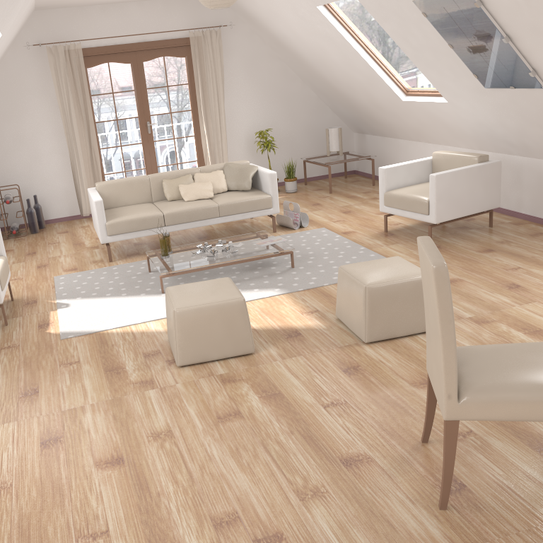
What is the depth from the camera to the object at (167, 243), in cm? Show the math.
Edge pixels: (165, 233), (167, 254)
Actual size across the view ≈ 19.2 cm
Apparent size = √((167 − 165)² + (254 − 233)²) = 21 px
Focal length ≈ 630 px
Distance = focal length × actual size ÷ apparent size = 630 × 19.2 ÷ 21 = 576.0 cm
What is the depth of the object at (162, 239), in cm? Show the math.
Edge pixels: (158, 223), (169, 254)
Actual size across the view ≈ 29.0 cm
Apparent size = √((169 − 158)² + (254 − 223)²) = 33 px
Distance = focal length × actual size ÷ apparent size = 630 × 29.0 ÷ 33 = 553.6 cm
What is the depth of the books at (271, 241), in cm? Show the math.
Edge pixels: (257, 244), (283, 237)
Actual size across the view ≈ 24.3 cm
Apparent size = √((283 − 257)² + (244 − 237)²) = 27 px
Distance = focal length × actual size ÷ apparent size = 630 × 24.3 ÷ 27 = 567.0 cm
